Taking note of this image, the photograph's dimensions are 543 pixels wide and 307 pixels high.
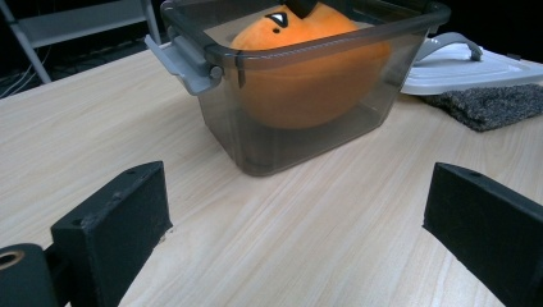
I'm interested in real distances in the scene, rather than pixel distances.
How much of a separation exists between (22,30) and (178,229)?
1.902 meters

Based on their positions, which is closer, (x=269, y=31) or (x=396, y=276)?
(x=396, y=276)

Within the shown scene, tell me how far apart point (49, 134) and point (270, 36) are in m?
0.273

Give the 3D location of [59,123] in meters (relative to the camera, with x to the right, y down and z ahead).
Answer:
(-0.251, -0.035, 0.328)

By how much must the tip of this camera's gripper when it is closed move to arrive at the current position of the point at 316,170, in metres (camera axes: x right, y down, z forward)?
(0.035, 0.011, 0.160)

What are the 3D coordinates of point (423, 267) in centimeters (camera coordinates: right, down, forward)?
(11.1, 8.4, 20.0)

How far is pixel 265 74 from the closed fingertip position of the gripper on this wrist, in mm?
97

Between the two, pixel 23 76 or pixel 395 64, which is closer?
pixel 395 64

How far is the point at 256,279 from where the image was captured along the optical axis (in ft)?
0.635

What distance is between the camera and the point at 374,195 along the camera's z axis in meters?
0.250

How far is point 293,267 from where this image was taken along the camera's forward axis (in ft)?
0.654

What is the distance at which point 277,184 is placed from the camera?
0.259 m

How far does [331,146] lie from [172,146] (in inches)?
6.64

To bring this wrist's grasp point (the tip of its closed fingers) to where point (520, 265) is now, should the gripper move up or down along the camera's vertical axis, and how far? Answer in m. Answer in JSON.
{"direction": "down", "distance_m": 0.017}

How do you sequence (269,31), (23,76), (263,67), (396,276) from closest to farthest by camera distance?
(263,67) → (396,276) → (269,31) → (23,76)

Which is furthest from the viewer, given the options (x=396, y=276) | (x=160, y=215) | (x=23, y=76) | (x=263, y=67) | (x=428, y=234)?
(x=23, y=76)

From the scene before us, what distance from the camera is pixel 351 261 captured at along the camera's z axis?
0.204m

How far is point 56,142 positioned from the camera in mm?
301

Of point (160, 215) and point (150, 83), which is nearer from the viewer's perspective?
point (160, 215)

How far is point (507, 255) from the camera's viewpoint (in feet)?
0.202

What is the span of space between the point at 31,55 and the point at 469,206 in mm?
2013

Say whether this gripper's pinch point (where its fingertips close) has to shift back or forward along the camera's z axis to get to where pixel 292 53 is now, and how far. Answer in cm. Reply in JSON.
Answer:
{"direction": "forward", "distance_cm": 6.2}

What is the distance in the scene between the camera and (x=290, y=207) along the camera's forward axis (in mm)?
239

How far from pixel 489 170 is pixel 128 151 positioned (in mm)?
369

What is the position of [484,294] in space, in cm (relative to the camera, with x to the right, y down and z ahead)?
(14.6, 9.7, 18.7)

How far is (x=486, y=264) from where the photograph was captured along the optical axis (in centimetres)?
6.7

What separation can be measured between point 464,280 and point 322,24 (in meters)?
0.233
